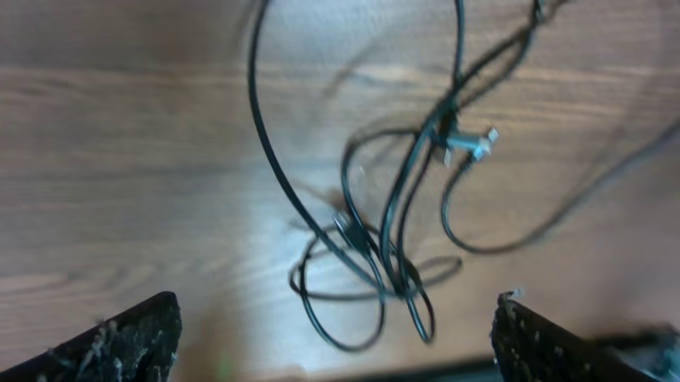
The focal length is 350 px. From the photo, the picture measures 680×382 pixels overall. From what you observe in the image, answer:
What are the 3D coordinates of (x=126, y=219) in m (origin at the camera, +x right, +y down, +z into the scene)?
(-0.169, 0.022, 0.270)

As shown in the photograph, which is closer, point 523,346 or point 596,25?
point 523,346

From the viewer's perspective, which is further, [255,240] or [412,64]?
[255,240]

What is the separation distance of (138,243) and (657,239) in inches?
21.96

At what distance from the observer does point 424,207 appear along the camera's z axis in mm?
319

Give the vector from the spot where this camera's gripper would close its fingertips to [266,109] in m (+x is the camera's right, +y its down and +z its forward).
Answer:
(-0.053, -0.093, 0.155)

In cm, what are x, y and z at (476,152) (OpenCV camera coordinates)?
(11.8, -3.5, 30.1)

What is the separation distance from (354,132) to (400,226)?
10.6 centimetres

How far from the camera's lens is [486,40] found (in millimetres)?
257

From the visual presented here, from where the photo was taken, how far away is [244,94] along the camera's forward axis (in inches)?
9.56

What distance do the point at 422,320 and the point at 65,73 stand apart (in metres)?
0.392

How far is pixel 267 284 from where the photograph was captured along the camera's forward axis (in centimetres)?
32.8

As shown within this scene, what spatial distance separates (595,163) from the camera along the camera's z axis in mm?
334

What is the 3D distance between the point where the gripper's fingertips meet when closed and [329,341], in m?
0.316

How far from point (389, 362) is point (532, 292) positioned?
0.192 metres

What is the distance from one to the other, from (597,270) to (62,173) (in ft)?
1.799

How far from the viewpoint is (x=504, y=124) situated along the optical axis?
0.294 metres

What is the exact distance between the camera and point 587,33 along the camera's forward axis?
0.881ft

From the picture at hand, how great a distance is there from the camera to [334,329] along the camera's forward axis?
375 mm

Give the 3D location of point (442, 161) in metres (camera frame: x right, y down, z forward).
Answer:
(0.088, -0.026, 0.300)

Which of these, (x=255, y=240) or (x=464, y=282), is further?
(x=464, y=282)

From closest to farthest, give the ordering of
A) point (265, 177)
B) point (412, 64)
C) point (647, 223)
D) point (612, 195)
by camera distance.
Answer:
point (412, 64), point (265, 177), point (612, 195), point (647, 223)

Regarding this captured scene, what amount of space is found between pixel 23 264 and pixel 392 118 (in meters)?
0.315

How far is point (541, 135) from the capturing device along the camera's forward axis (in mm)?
306

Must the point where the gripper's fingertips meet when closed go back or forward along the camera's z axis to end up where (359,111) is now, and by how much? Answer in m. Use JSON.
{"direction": "forward", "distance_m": 0.169}

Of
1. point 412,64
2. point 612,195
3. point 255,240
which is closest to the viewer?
point 412,64

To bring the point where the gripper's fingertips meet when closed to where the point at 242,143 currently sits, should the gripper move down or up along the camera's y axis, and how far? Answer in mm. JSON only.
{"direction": "up", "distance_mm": 70}
